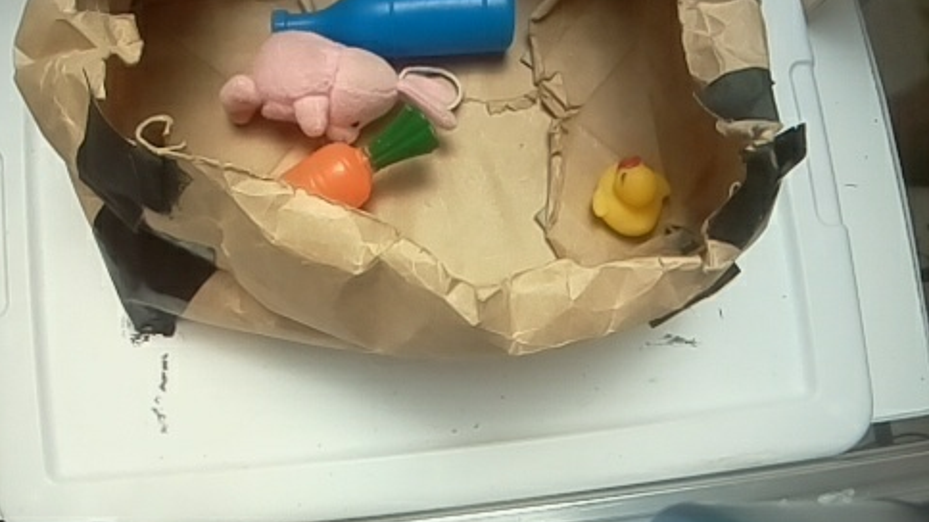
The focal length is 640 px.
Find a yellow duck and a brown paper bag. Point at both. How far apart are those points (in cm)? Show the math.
Yellow duck: pixel (628, 198), depth ≈ 27.7 cm
Brown paper bag: pixel (478, 254), depth ≈ 30.0 cm
Offset in the image plane ≈ 6.7 cm
Depth offset = 30.0 - 27.7 = 2.3 cm
Distance = sqrt(offset in the image plane^2 + depth offset^2) = sqrt(6.7^2 + 2.3^2) = 7.1 cm
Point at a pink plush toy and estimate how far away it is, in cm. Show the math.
Position in the image: (321, 83)
Edge pixels: (250, 74), (452, 111)
Size in pixels = sqrt((452 - 250)^2 + (111 - 74)^2) = 205 px
Physical size ≈ 8.9 cm
Distance = focal length * physical size / size in pixels = 640 * 8.9 / 205 = 27.8 cm
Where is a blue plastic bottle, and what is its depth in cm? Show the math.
Position in the image: (436, 16)
Edge pixels: (273, 26), (513, 12)
Size in pixels = sqrt((513 - 273)^2 + (26 - 12)^2) = 240 px
Physical size ≈ 10.9 cm
Distance = focal length * physical size / size in pixels = 640 * 10.9 / 240 = 29.1 cm
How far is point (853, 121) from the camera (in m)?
0.30
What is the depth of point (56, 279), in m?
0.30
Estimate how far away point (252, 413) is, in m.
0.29
